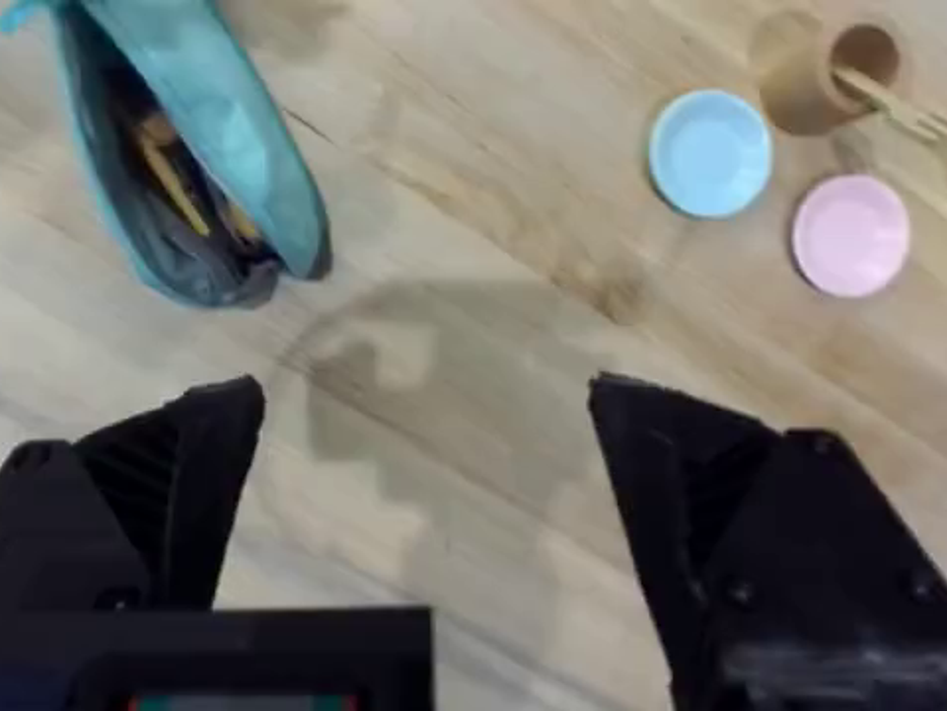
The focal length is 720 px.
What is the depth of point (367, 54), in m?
0.443
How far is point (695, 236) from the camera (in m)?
0.468
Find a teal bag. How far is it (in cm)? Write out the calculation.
Pixel: (160, 40)
Opposite edges: (92, 182), (265, 88)
Size in pixels = √((265 − 92)² + (182 − 88)²) = 197 px
True size ≈ 10.1 cm
Depth = focal length × true size ÷ size in pixels = 720 × 10.1 ÷ 197 = 36.9 cm
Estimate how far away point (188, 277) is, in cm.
38.3
